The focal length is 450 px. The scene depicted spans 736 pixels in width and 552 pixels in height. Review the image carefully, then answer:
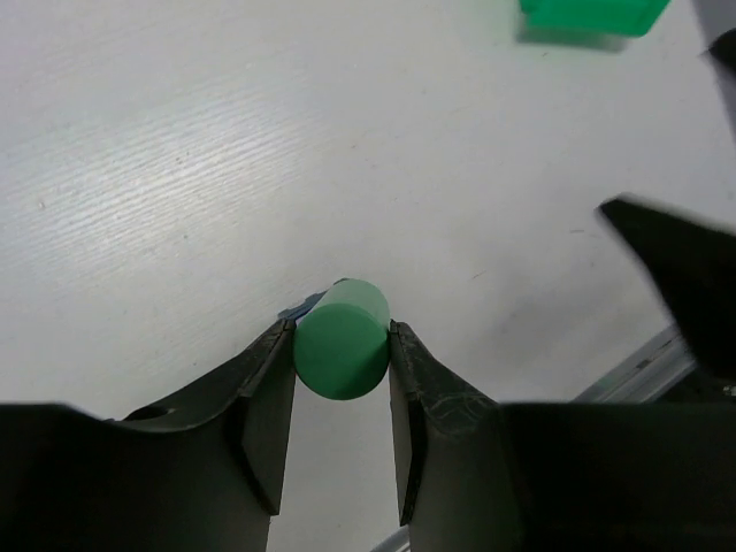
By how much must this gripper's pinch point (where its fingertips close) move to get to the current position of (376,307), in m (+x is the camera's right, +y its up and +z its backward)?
(0.011, 0.008, -0.002)

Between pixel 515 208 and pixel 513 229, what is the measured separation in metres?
0.018

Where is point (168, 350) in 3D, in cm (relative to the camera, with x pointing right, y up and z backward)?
(-13.4, -4.9, -31.5)

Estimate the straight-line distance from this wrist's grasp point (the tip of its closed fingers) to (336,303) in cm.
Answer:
1.8

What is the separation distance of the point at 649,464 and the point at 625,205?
0.150 metres

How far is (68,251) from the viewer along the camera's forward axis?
0.292 meters

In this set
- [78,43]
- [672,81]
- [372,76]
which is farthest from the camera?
[672,81]

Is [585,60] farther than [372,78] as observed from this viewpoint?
Yes

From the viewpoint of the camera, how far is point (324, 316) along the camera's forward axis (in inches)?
5.19

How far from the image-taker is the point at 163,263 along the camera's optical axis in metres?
0.311

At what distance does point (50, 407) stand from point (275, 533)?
36.1 centimetres

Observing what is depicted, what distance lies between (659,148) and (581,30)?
0.465ft

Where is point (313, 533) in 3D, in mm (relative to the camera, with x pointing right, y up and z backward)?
(-36, -199, -354)

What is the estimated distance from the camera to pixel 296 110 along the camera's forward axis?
334 mm

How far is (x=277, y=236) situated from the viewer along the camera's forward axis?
0.334 metres

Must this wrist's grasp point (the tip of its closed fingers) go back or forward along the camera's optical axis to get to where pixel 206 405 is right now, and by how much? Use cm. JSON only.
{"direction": "back", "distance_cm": 7.1}

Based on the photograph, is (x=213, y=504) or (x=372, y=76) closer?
(x=213, y=504)

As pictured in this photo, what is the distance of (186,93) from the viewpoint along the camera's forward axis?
0.310m

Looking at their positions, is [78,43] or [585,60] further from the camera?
[585,60]

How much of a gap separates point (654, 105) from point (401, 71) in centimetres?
27.2

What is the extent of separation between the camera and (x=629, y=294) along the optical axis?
443mm

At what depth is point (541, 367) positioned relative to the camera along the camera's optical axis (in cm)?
41.4

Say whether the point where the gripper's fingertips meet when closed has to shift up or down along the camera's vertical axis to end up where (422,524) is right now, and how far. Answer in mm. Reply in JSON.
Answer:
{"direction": "down", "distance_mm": 28}

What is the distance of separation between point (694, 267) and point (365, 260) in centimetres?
23.4

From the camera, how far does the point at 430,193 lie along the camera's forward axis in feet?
1.217

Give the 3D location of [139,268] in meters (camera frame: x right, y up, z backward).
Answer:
(-0.150, 0.008, -0.306)

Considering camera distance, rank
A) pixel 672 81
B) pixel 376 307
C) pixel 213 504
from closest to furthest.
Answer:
1. pixel 213 504
2. pixel 376 307
3. pixel 672 81
